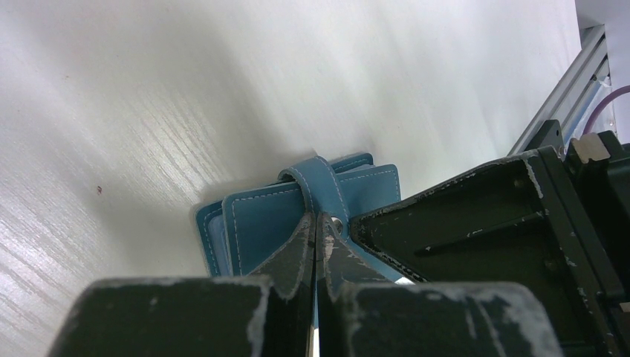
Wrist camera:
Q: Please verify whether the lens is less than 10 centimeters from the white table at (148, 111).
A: No.
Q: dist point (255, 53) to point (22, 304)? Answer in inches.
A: 5.0 inches.
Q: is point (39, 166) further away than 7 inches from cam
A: No.
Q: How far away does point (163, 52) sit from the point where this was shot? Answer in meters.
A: 0.124 meters.
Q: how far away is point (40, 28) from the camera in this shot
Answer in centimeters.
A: 10.3 centimeters.
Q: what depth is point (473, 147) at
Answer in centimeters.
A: 25.9 centimeters.
